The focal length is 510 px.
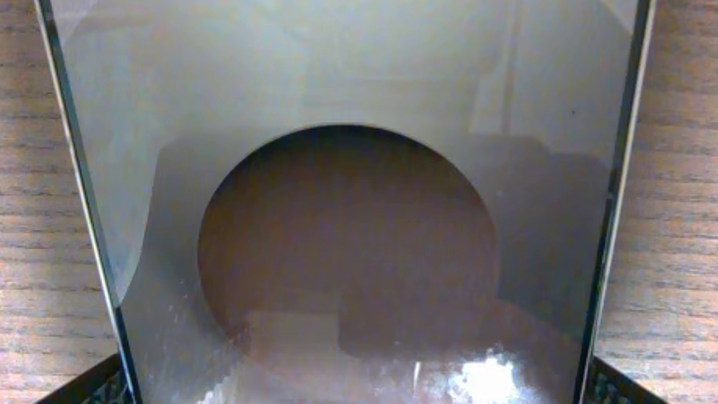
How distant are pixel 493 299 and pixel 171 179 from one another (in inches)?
2.29

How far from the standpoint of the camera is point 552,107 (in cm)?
7.8

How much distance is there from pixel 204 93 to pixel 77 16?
0.021 metres

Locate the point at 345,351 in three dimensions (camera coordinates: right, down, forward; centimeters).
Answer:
(-0.2, 2.7, 9.3)

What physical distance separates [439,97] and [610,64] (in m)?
0.026

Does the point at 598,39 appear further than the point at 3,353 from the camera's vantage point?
No

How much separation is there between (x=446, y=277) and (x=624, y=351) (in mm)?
38

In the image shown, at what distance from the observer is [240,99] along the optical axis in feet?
0.255

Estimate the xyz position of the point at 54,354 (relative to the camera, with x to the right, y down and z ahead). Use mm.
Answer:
(-58, 29, 95)

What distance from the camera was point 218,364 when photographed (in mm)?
95

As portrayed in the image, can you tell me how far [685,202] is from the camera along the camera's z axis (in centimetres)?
8.3

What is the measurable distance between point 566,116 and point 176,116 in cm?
6.0

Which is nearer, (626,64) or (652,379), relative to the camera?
(626,64)

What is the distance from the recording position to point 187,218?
0.085 meters

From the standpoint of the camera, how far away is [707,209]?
0.083 m

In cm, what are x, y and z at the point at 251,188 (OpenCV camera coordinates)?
(-1.7, -0.2, 8.3)

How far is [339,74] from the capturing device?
0.249 ft

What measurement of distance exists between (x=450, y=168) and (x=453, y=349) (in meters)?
0.034

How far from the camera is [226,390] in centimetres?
9.7

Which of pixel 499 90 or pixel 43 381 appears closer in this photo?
pixel 499 90

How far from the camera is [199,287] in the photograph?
0.089m
